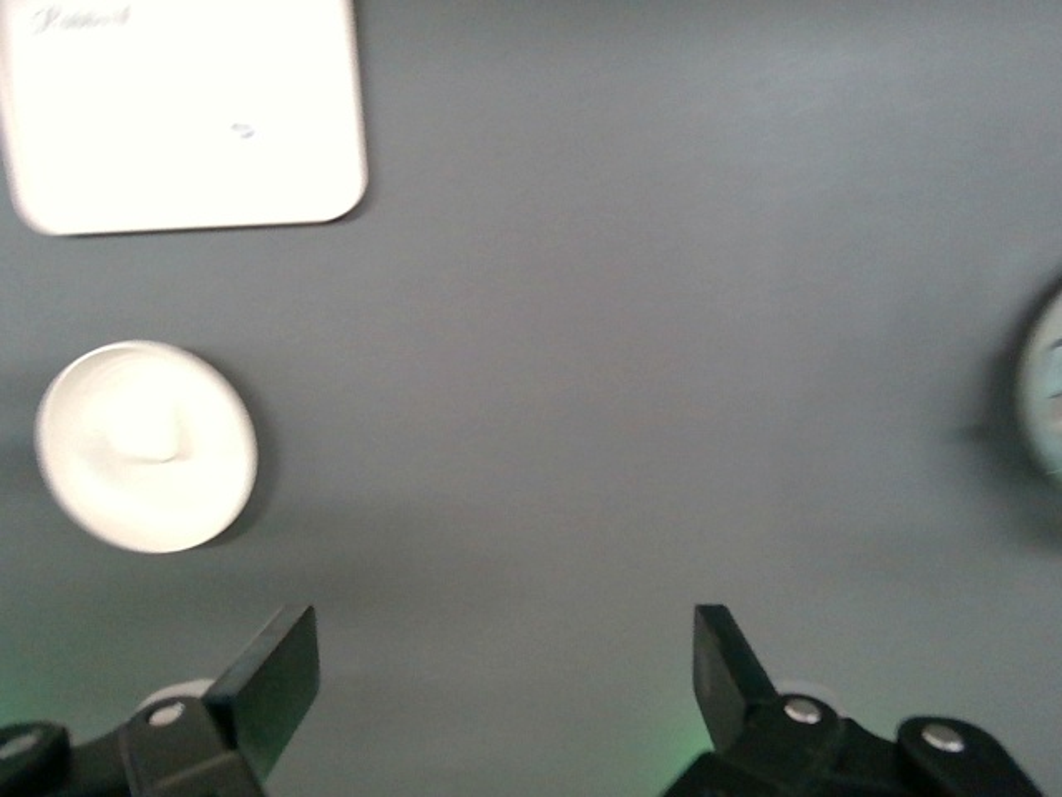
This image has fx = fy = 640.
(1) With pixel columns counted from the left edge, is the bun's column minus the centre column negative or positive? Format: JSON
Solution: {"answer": "negative"}
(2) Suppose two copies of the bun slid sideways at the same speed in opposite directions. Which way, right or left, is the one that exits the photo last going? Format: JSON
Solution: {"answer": "right"}
